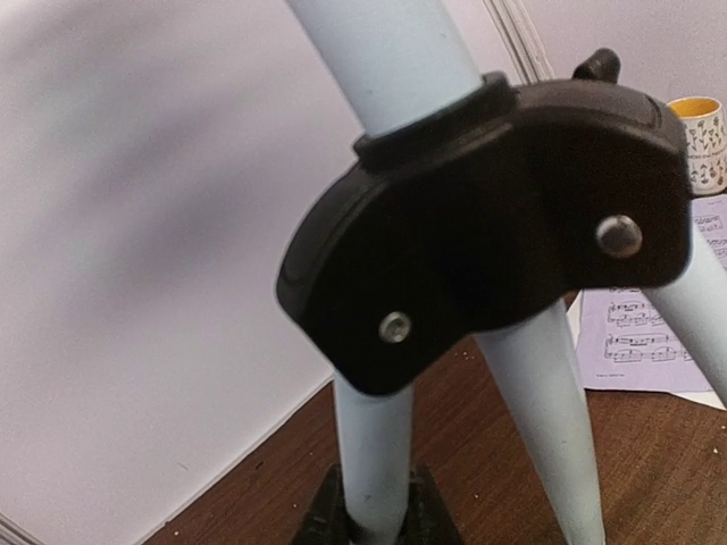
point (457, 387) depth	0.391 metres
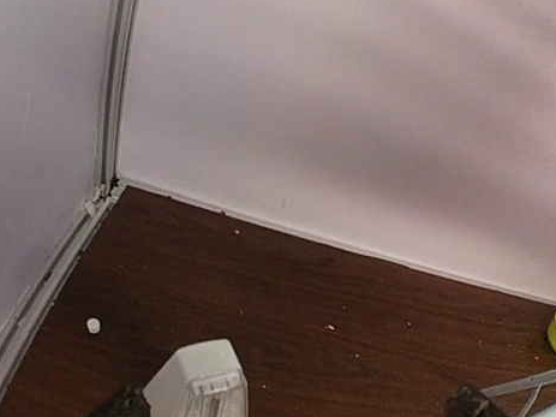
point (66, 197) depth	0.545 metres
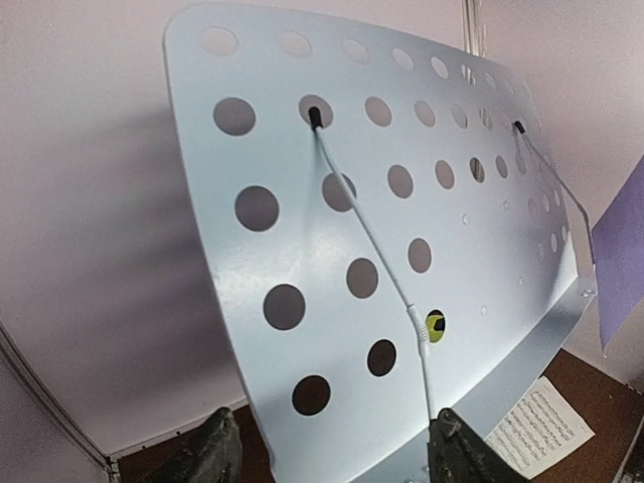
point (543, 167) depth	0.316 metres
